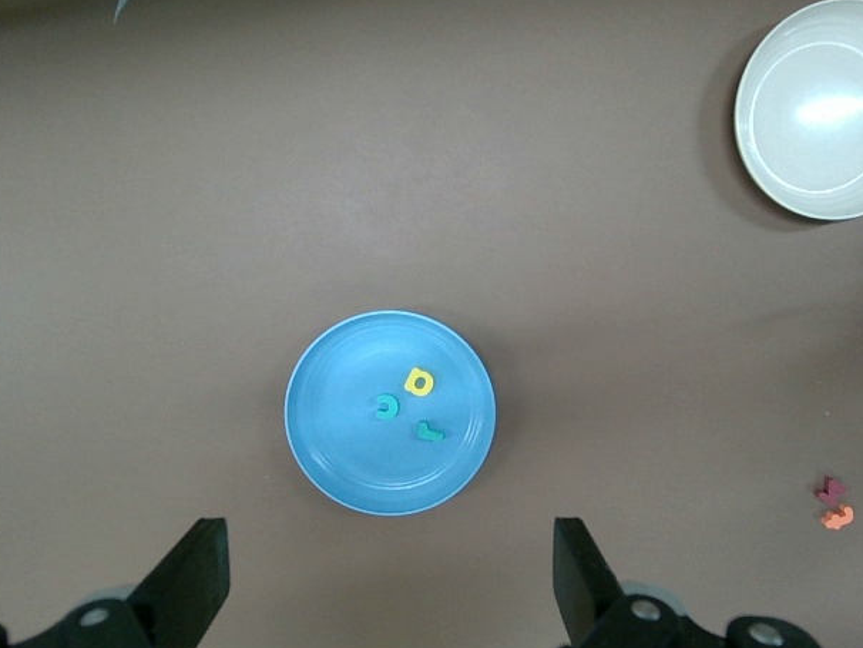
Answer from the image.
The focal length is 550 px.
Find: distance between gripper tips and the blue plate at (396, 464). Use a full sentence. The blue plate at (396, 464) lies roughly 38.3 centimetres from the fingertips.
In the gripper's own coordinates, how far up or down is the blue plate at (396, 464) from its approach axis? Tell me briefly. Go 11.1 centimetres down.
